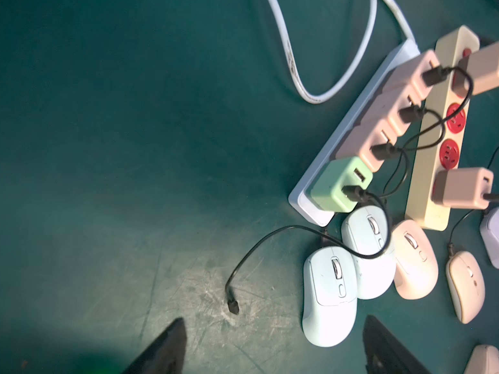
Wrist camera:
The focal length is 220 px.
Can you confirm the green charger lies to the right of the end effector?
yep
Can you confirm the black plug at (385, 152) lies to the right of the end effector?
yep
Can you confirm the white power strip at (406, 51) lies to the right of the end effector?
yep
In the picture from the camera on the wrist, what's the up/down difference between the green charger and the gripper's direction line? Answer in a sentence.
The TCP, moving up or down in the tool frame to center on the green charger, needs to go 2.7 cm up.
Would the black plug at (385, 152) remain out ahead of the end effector after it moves 4 cm forward?
yep
How far past the fingertips, in the pointing direction, is the white power strip at (406, 51)? Answer in a sentence.
The approach-axis offset between the TCP and the white power strip at (406, 51) is 22.2 cm.
